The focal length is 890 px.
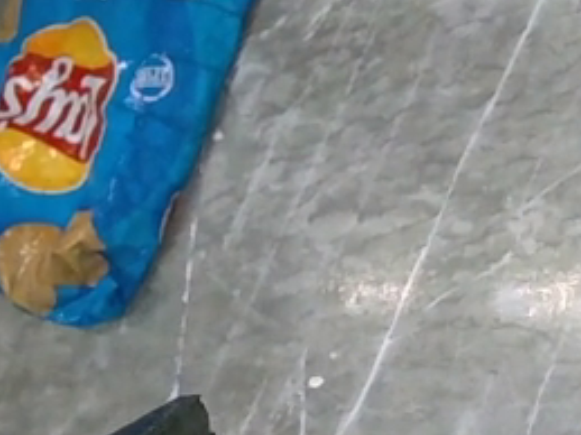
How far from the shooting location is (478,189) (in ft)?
1.230

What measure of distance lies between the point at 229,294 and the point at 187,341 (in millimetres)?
34

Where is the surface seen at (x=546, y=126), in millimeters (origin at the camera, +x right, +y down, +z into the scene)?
(107, -38, 362)

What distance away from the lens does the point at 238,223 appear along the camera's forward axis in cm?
45.1

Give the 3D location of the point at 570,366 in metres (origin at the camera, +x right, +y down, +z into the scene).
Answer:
(0.110, 0.058, 0.333)

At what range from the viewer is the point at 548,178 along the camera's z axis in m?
0.356

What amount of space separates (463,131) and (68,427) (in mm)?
269

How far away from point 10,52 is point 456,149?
0.285m

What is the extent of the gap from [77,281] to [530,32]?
0.254m

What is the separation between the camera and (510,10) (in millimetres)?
385

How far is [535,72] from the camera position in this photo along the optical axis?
1.216 feet

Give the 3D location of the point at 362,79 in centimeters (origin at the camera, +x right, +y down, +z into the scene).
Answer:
(3.5, -6.4, 42.4)

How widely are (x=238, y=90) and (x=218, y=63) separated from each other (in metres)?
0.016

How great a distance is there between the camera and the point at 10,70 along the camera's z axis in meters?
0.539

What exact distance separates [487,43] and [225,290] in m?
0.173

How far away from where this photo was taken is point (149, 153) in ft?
1.507

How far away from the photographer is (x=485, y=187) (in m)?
0.373

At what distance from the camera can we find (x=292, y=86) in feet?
1.472
